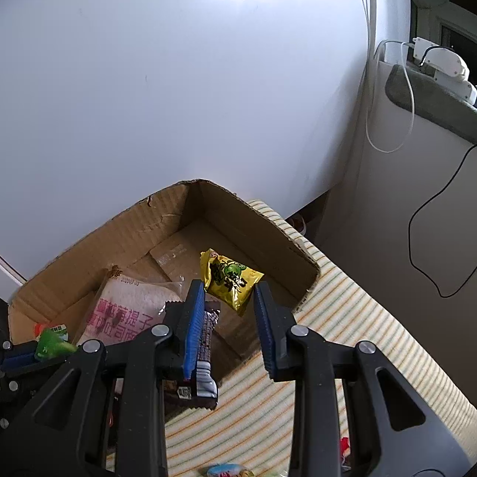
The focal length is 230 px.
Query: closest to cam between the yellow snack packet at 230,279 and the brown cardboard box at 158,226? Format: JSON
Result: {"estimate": "yellow snack packet"}
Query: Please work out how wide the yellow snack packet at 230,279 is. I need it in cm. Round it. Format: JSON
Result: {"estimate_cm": 2}
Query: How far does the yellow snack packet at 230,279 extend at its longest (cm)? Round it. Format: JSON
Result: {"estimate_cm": 3}
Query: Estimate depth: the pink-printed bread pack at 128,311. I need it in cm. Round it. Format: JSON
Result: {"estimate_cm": 16}
